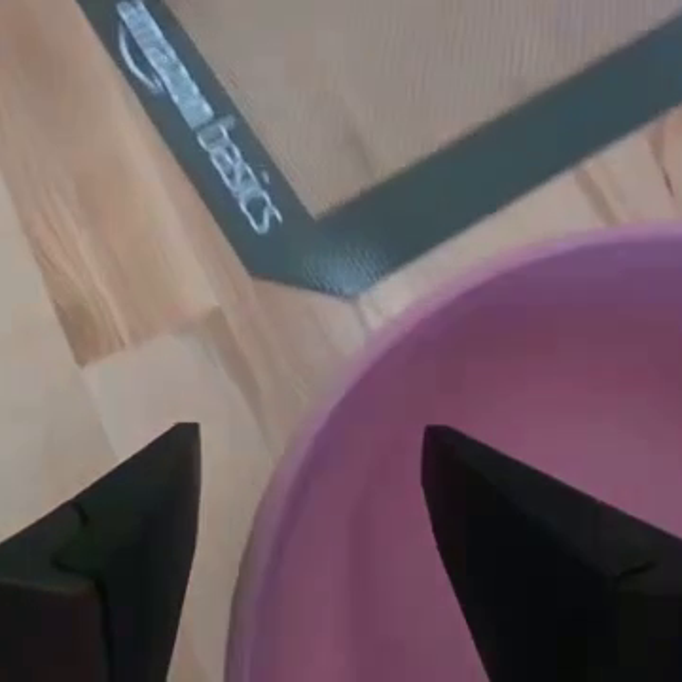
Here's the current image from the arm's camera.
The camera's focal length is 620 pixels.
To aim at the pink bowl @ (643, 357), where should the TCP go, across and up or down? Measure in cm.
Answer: right: 8.1 centimeters / up: 0.3 centimeters
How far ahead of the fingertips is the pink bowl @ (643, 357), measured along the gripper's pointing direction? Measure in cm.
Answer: roughly 3.8 centimeters
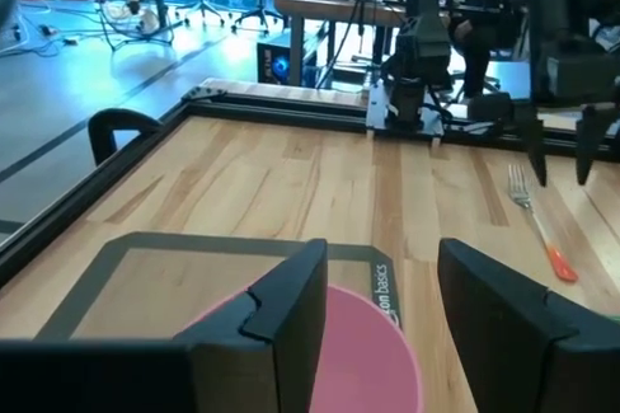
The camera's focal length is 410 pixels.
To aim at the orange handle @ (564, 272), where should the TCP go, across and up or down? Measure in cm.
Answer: right: 22.1 centimeters / down: 17.9 centimeters
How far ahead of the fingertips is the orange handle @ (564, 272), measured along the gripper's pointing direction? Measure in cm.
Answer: roughly 28.5 centimeters
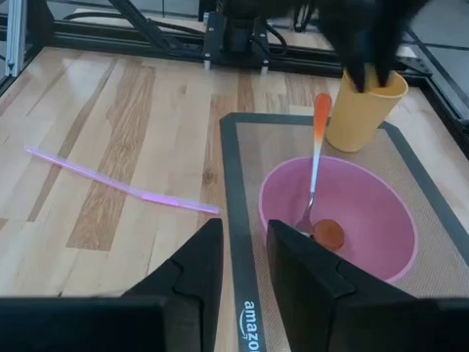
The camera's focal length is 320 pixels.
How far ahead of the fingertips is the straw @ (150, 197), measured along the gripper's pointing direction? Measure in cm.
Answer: roughly 25.1 centimeters
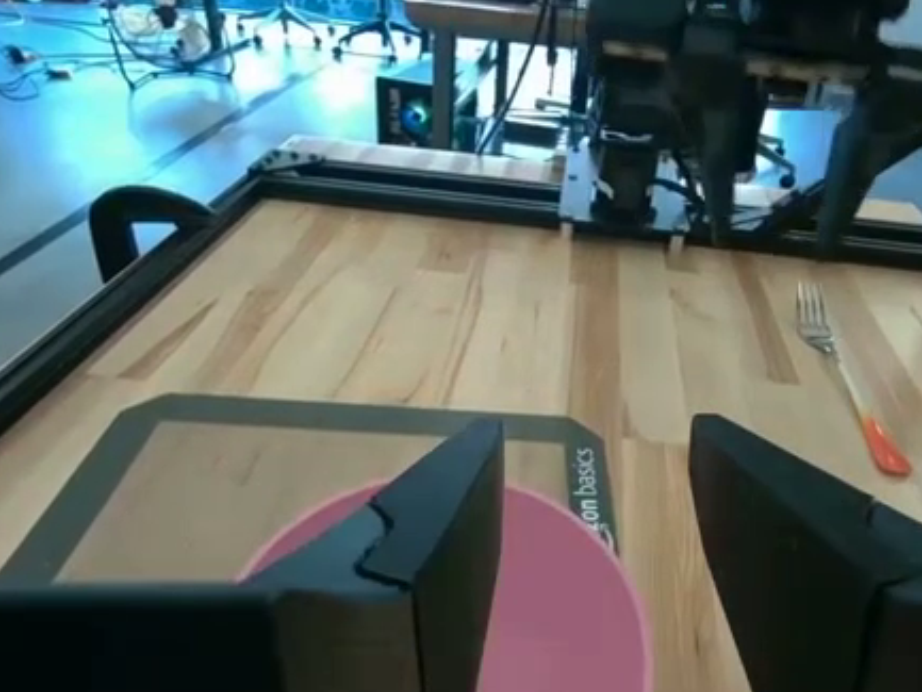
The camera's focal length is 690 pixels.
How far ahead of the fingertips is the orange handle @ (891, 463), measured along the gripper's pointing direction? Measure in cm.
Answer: roughly 28.7 centimeters
